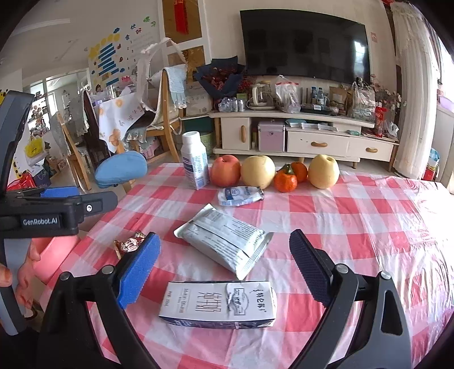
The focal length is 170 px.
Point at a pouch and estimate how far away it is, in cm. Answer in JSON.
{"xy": [227, 241], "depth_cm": 25.6}
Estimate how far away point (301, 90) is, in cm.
130.0
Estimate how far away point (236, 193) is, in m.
0.36
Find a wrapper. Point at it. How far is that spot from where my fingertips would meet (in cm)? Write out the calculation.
Where the fingertips would meet: at (225, 233), depth ≈ 12.9 cm
Wrapper: at (239, 195), depth ≈ 35.0 cm
Ahead = object depth − fingertip depth = 35.0 − 12.9 = 22.1 cm
Right of the fingertips ≈ 3.0 cm
Down from the fingertips ≈ -1.5 cm
Distance = √(ahead² + right² + down²) = √(22.1² + 3.0² + (-1.5)²) = 22.4 cm
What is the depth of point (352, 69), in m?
0.98
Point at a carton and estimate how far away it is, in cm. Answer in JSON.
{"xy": [218, 305], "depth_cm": 16.0}
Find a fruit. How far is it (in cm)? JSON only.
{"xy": [272, 170], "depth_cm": 36.7}
